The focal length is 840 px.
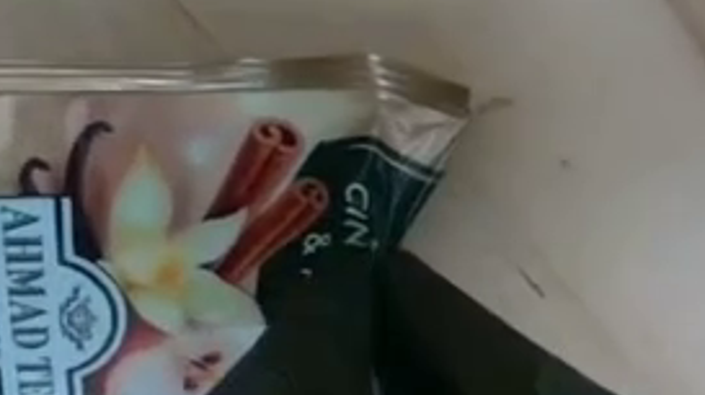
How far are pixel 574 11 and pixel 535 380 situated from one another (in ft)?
0.147

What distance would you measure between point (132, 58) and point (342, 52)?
0.080 ft

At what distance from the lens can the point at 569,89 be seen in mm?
100

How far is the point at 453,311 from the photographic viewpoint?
8.8cm

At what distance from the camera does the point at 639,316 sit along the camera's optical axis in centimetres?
11.4

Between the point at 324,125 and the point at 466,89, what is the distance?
1.7 centimetres

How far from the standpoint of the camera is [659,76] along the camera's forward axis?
0.330ft

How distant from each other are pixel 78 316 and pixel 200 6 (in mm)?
41

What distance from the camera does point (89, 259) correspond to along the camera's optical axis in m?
0.100

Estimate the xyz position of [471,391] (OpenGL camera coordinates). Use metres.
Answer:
(0.010, -0.016, -0.071)

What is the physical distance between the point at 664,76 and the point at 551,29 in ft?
0.049

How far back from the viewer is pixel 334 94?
0.096m

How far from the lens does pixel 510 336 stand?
0.082 meters

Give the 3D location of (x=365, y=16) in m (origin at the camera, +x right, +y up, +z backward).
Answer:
(0.001, 0.021, -0.095)

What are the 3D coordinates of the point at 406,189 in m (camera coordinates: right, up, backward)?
(0.006, 0.001, -0.101)

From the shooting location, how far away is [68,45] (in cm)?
9.3

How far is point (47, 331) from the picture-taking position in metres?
0.102
